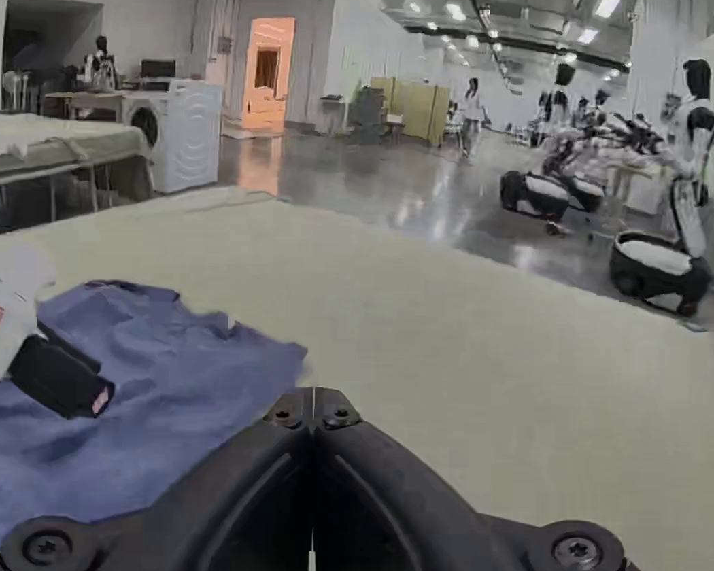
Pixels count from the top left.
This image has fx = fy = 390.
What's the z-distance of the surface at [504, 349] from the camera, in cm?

Close to 63.8 centimeters.

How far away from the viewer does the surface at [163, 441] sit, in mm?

Depth: 357 millimeters.

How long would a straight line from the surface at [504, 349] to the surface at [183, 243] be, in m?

About 0.703 meters apart.

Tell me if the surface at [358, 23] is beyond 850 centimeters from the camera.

no

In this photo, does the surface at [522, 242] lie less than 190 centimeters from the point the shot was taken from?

no

